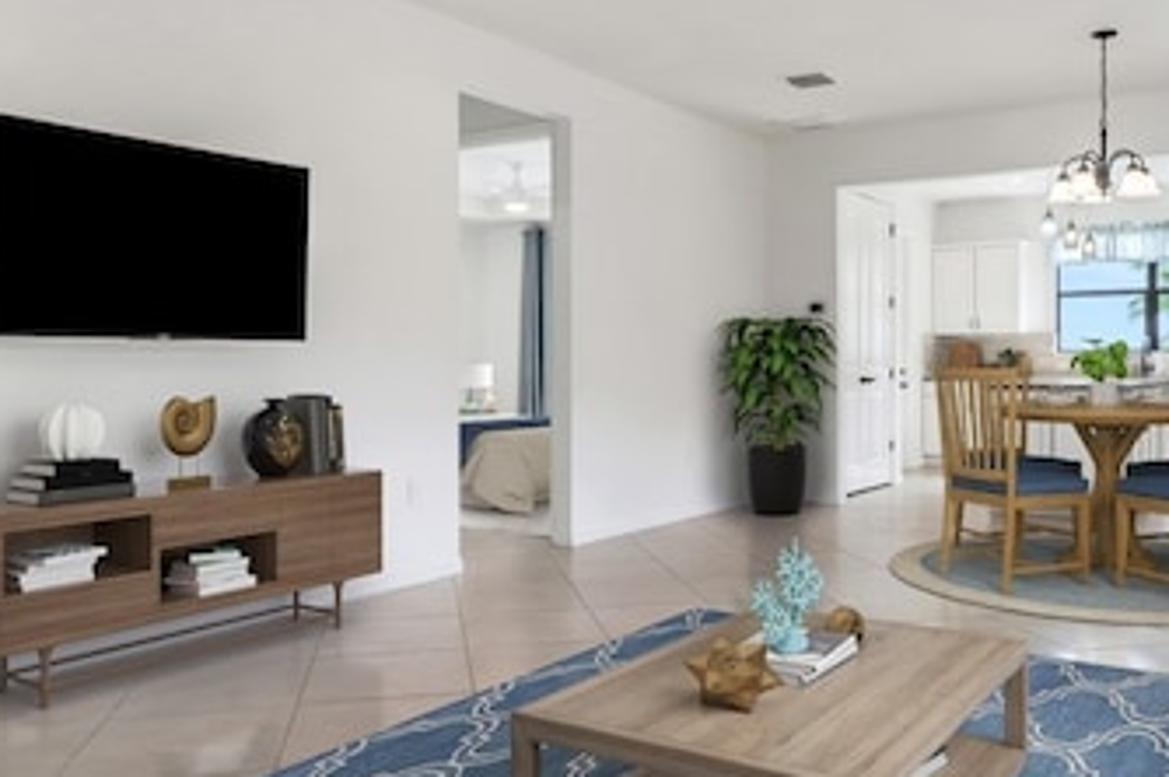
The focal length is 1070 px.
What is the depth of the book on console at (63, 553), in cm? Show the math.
Edge pixels: (8, 558), (107, 549)
True size ≈ 30.3 cm
Size in pixels = √((107 - 8)² + (558 - 549)²) = 99 px
Depth = focal length × true size / size in pixels = 1070 × 30.3 / 99 = 327.5 cm
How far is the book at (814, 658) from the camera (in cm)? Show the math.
Edge pixels: (774, 674), (857, 638)
True size ≈ 20.0 cm
Size in pixels = √((857 - 774)² + (674 - 638)²) = 90 px
Depth = focal length × true size / size in pixels = 1070 × 20.0 / 90 = 237.8 cm
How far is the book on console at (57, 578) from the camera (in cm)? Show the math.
Edge pixels: (12, 585), (93, 570)
True size ≈ 24.5 cm
Size in pixels = √((93 - 12)² + (585 - 570)²) = 82 px
Depth = focal length × true size / size in pixels = 1070 × 24.5 / 82 = 319.7 cm
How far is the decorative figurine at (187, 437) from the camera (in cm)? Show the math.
Edge pixels: (186, 396), (186, 490)
True size ≈ 32.8 cm
Size in pixels = 490 - 396 = 94 px
Depth = focal length × true size / size in pixels = 1070 × 32.8 / 94 = 373.4 cm
